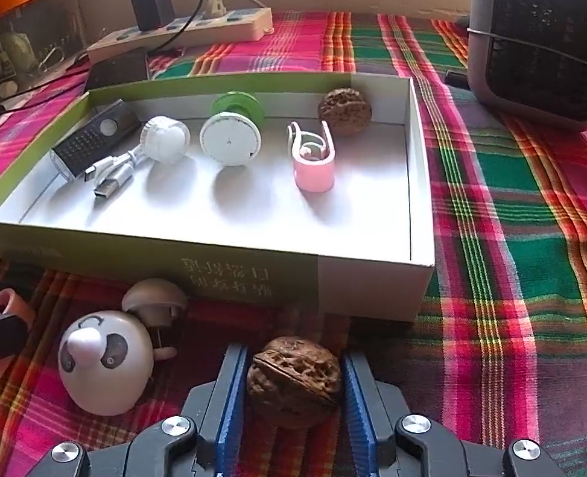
Input: please estimate depth for the plaid cloth at (x=565, y=279)
Output: 14.1 cm.
Input: In terms of depth, which comes first from the camera: the walnut at (x=295, y=380) or point (x=137, y=192)?
Output: The walnut at (x=295, y=380).
Input: Is point (x=227, y=188) or point (x=450, y=374) the nearer one?
Output: Point (x=450, y=374).
